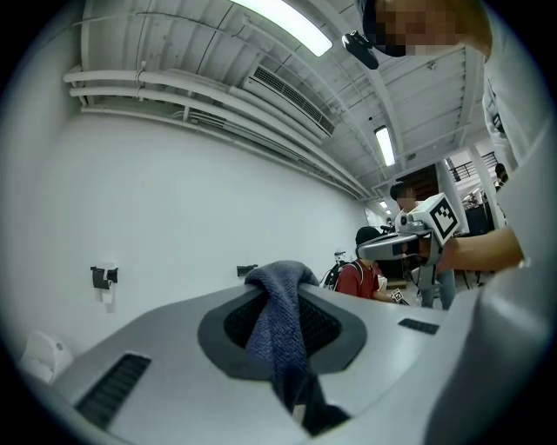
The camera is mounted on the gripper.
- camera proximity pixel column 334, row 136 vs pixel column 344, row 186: pixel column 334, row 136
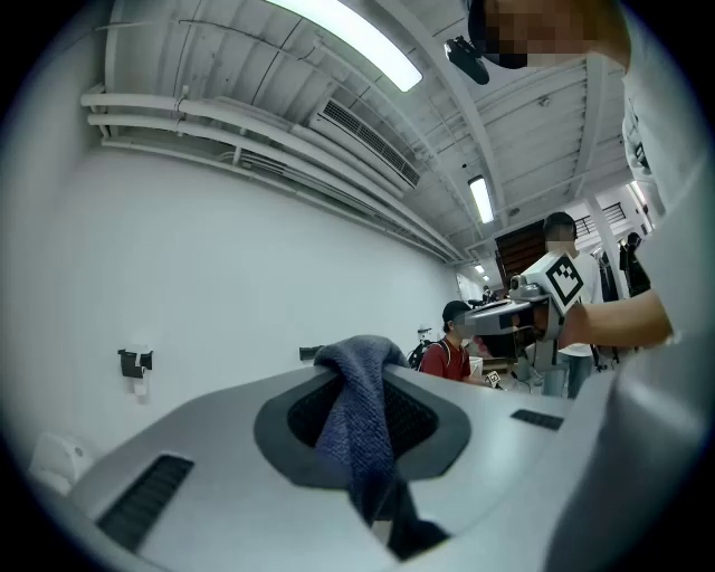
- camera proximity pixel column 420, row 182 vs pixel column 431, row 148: pixel column 431, row 148
